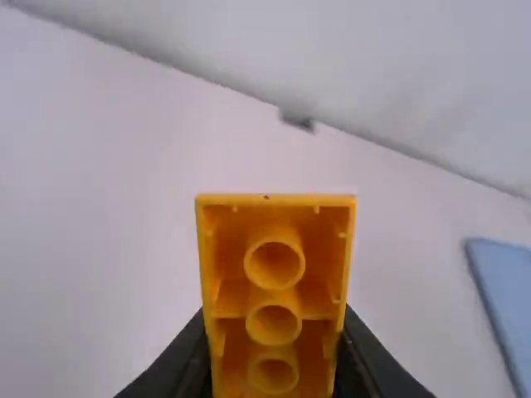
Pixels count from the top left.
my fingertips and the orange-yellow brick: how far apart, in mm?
The gap is 25 mm.

